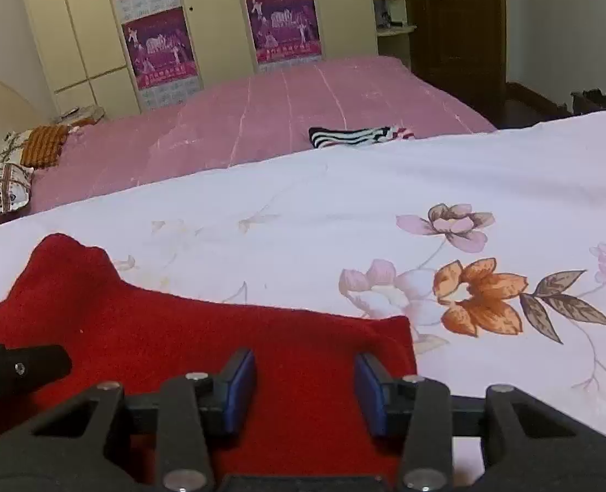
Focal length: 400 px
1. Give me the range from the camera to point [181, 187].
I'd estimate 35 centimetres.
2. What's the camera depth reading for point [555, 405]?
About 14 centimetres.
3. Which is nearer in depth, point [299, 68] or point [422, 39]?
Point [299, 68].
4. What's the distance from my viewpoint to point [514, 157]?
Point [514, 157] sits about 30 centimetres away.
5. distance point [514, 157] and point [542, 69]
Roughly 281 centimetres.
6. Estimate the real-world distance between point [225, 262] and point [181, 187].
The distance is about 13 centimetres.
7. Please tell me the depth of point [542, 69] as seen from the camera.
Roughly 234 centimetres from the viewpoint.
8. Roughly how far is point [555, 405] from point [299, 68] in the actual scene?
Around 179 centimetres, point to point.
